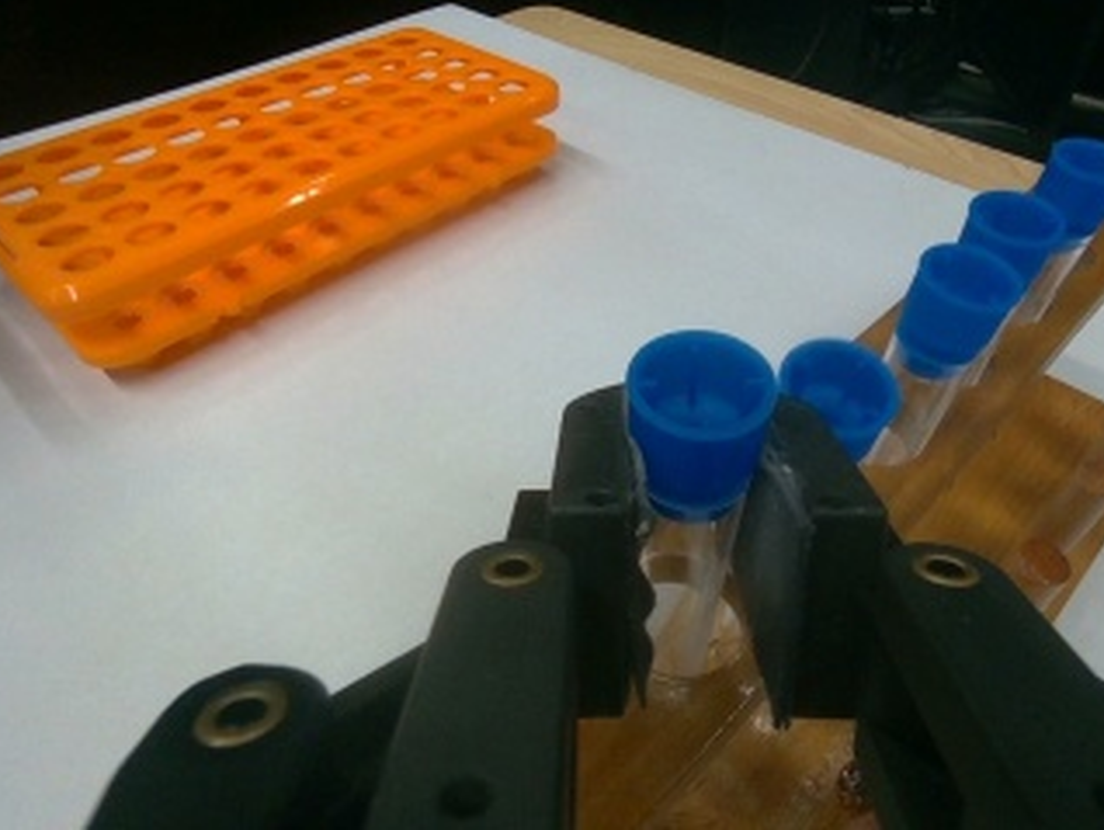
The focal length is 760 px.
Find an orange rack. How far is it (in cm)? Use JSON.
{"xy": [189, 206], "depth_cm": 29.0}
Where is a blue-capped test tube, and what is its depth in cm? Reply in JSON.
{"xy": [699, 380], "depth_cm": 8.7}
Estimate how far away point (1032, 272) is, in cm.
13.4
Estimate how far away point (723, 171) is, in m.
0.40
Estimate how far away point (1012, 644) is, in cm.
6.0
